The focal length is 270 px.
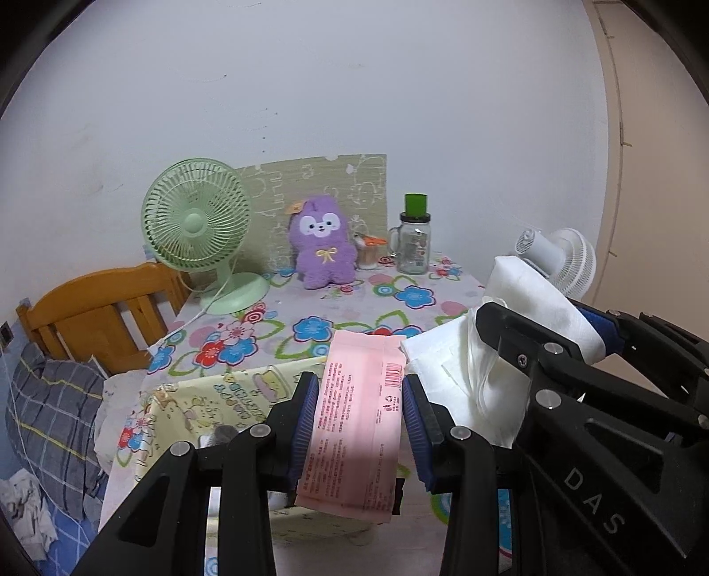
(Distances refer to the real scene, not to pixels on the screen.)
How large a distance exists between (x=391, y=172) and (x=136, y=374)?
0.816 metres

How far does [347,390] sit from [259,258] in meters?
0.640

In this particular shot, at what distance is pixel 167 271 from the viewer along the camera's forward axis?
58.0cm

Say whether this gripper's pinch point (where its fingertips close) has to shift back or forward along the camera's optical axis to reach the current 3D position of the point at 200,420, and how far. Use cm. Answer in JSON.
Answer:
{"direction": "forward", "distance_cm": 12.6}

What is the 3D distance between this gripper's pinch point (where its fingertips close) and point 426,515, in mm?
192

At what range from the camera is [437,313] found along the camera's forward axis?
497 millimetres

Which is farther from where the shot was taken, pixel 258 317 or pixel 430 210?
pixel 430 210

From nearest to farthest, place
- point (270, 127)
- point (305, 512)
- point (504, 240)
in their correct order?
point (305, 512) → point (270, 127) → point (504, 240)

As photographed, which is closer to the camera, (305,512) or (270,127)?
(305,512)

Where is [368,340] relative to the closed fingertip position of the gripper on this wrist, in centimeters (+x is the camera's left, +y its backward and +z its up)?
(-0.6, -0.9, 1.9)

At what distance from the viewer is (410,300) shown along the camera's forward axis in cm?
54.3

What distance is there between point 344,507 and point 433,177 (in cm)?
76.1

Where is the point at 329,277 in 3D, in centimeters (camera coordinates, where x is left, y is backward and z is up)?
(6.2, -59.7, 7.0)

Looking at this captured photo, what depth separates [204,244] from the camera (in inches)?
16.51

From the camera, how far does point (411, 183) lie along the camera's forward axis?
2.188 ft

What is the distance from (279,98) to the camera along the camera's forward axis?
18.93 inches

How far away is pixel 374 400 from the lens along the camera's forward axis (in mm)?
116

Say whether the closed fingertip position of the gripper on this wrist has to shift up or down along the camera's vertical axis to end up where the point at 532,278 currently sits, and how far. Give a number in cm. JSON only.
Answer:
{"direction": "up", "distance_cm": 4.9}

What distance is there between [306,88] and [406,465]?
0.747 metres

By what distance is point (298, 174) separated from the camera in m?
0.596

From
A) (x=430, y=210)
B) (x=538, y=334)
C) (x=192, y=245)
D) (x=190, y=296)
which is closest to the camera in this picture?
(x=538, y=334)

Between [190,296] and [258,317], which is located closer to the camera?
[258,317]

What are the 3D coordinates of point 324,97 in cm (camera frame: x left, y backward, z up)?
(7.9, -50.4, 50.7)

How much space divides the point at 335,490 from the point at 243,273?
65.1cm

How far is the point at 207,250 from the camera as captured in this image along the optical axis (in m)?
0.431

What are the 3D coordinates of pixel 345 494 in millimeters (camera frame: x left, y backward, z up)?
(5, -89, -73)

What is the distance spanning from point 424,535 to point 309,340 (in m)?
0.340
